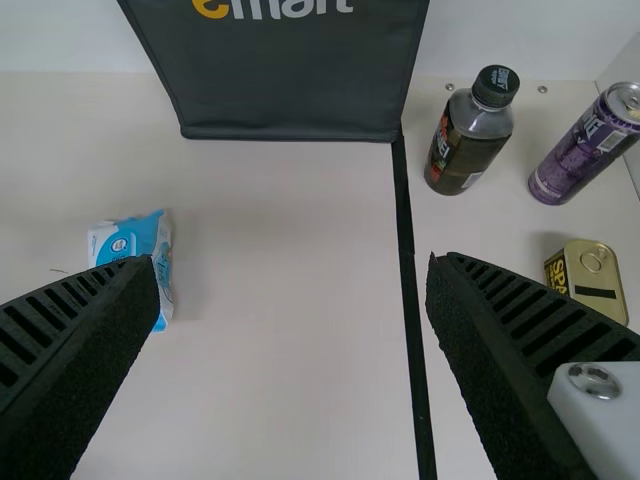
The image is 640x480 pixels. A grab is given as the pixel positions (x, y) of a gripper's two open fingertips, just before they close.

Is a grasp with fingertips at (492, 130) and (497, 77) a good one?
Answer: Yes

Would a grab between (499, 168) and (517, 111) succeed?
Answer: No

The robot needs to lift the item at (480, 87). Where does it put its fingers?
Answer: [[449, 93], [525, 114]]

